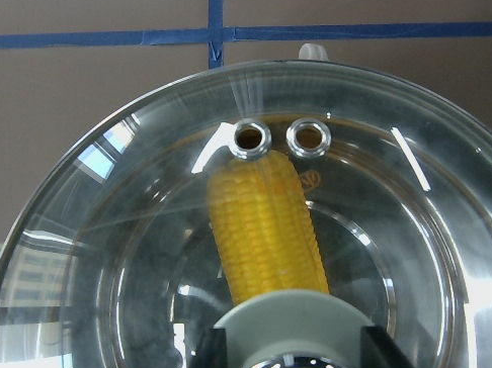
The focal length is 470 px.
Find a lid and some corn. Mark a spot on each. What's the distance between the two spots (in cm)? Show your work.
Lid: pixel (440, 239), depth ≈ 23.2 cm
Corn: pixel (262, 228), depth ≈ 21.9 cm
Offset across the image ≈ 8.9 cm
Depth offset = 23.2 - 21.9 = 1.3 cm
Total distance = sqrt(offset across the image^2 + depth offset^2) = sqrt(8.9^2 + 1.3^2) = 9.0 cm
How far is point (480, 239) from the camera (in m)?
0.213
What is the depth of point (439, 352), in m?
0.246
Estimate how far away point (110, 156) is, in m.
0.197
